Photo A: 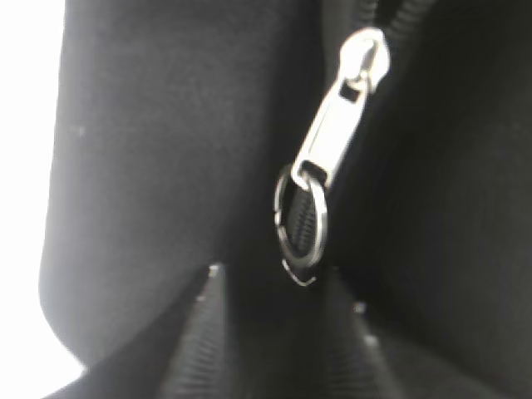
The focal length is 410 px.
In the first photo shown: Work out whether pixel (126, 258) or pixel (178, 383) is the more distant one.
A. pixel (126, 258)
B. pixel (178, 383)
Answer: A. pixel (126, 258)
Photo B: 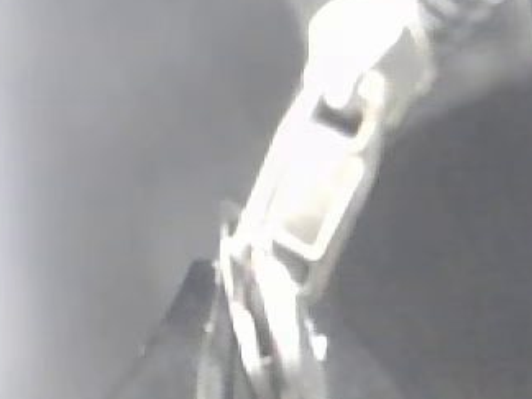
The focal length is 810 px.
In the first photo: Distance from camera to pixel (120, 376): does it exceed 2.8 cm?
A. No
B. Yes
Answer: B. Yes
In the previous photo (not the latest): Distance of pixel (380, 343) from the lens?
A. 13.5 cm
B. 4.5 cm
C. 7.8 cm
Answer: C. 7.8 cm
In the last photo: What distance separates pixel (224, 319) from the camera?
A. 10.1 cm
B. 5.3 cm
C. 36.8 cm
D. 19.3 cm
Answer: A. 10.1 cm
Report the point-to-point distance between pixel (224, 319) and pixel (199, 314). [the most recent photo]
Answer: 0.3 cm.
